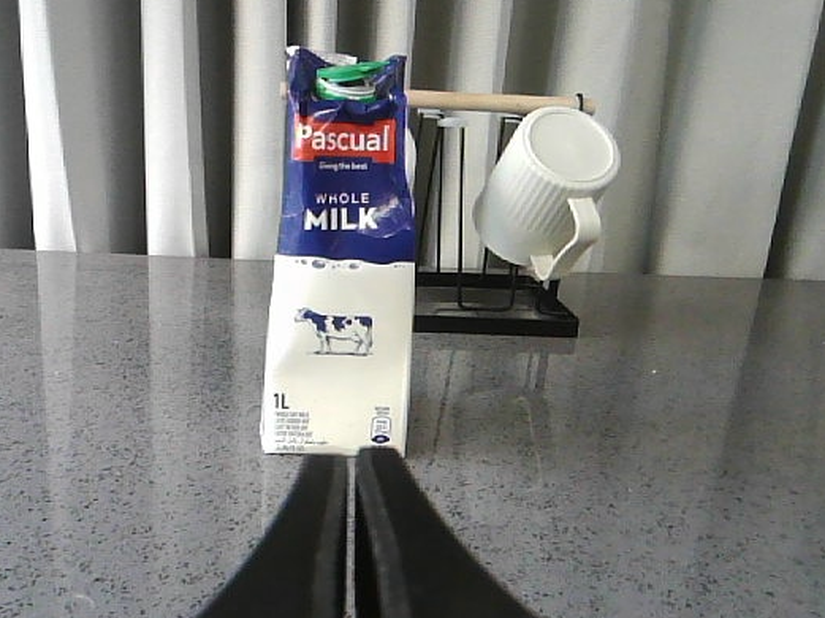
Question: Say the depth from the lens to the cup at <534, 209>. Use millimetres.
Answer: 549 millimetres

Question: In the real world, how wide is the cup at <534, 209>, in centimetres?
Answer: 8.3 centimetres

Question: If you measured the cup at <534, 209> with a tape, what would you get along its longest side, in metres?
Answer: 0.117 metres

